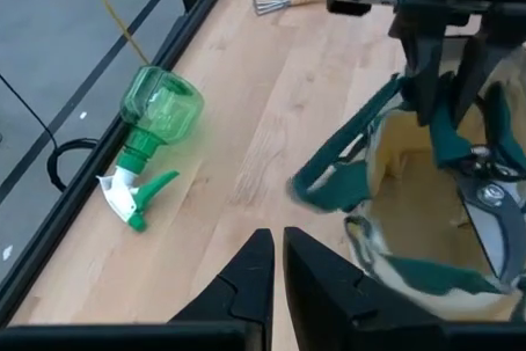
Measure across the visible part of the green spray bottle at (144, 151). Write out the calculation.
True span: about 16.5 cm
Opposite edges: (120, 217), (174, 74)
Apparent span = sqrt((174 - 120)^2 + (217 - 74)^2) = 153 px
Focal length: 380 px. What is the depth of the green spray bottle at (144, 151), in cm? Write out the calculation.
Depth = focal length * true span / apparent span = 380 * 16.5 / 153 = 41.0 cm
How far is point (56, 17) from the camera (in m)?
2.457
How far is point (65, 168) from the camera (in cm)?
141.6
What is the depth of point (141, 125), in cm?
40.7
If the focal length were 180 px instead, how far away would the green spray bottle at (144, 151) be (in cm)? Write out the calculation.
Depth = focal length * true span / apparent span = 180 * 16.5 / 153 = 19.4 cm
